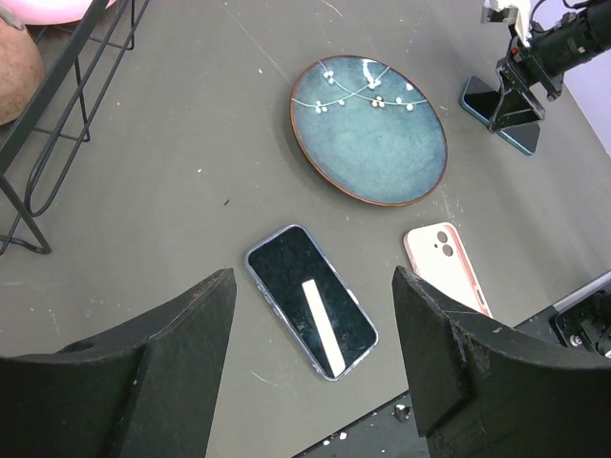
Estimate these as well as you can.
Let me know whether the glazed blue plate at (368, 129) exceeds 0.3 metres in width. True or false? false
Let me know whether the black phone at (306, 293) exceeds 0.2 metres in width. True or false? false
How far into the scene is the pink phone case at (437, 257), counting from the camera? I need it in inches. 17.6 inches
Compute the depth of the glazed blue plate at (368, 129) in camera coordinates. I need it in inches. 18.4 inches
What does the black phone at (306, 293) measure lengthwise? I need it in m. 0.150 metres
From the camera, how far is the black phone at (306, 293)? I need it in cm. 36.7 centimetres
